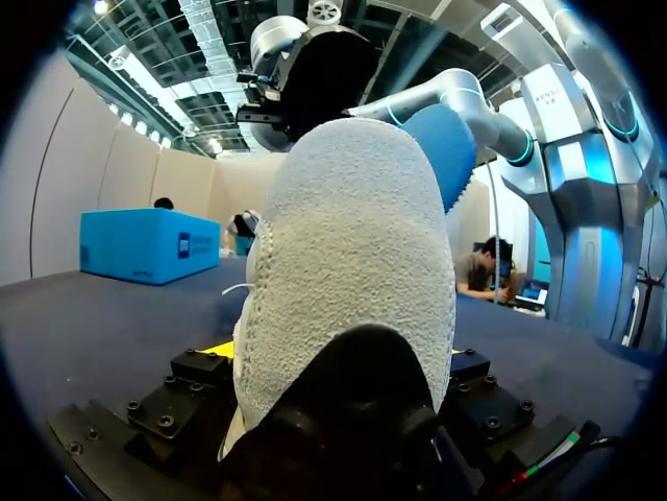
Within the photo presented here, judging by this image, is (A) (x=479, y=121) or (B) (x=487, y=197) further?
(B) (x=487, y=197)

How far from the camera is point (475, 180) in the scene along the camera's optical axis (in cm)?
239.3

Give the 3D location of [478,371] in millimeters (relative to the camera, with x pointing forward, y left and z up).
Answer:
(73, -66, -52)

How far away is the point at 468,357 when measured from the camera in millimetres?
83

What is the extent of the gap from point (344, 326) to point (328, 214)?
0.034 metres

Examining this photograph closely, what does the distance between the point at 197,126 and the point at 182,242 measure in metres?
6.363

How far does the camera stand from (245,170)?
7.671 feet

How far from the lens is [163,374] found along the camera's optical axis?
0.100 metres

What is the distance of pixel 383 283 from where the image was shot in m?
0.065

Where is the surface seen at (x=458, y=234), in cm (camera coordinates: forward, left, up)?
(221.6, -143.6, 24.2)

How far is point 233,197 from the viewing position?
237.0cm

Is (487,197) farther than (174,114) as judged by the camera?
No

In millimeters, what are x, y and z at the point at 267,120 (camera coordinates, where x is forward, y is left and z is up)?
(143, 50, 104)

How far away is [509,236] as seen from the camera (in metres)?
2.425

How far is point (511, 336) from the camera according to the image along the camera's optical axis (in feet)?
0.623

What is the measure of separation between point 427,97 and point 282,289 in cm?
54.3

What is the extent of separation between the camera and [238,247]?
1.861 meters

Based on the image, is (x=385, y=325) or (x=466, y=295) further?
(x=466, y=295)

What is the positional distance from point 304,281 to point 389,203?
0.037 m

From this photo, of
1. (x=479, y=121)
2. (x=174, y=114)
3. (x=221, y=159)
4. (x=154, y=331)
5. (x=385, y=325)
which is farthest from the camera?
(x=174, y=114)

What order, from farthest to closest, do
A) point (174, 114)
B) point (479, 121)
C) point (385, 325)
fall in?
point (174, 114) → point (479, 121) → point (385, 325)

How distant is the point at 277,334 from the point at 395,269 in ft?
0.136

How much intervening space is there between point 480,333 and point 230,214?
2.640 meters
